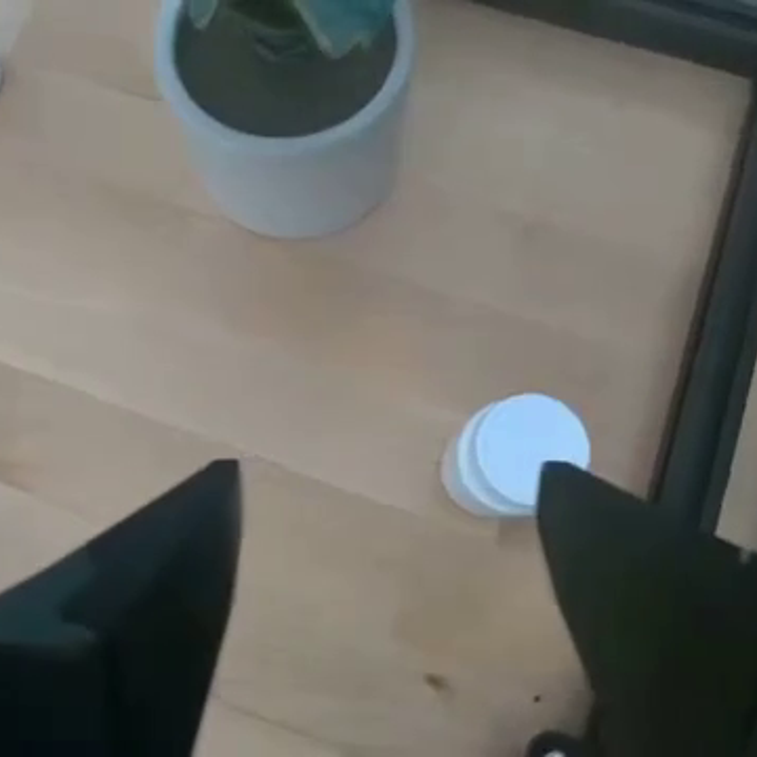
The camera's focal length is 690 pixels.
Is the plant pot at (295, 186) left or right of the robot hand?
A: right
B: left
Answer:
B
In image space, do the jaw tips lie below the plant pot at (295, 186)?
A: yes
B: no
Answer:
A
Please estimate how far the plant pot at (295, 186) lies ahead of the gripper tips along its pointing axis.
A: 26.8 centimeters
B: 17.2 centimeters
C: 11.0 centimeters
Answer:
B
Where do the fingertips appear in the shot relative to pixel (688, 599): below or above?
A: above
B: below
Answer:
A
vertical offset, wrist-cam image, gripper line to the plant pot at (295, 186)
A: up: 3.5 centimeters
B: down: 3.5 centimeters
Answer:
A
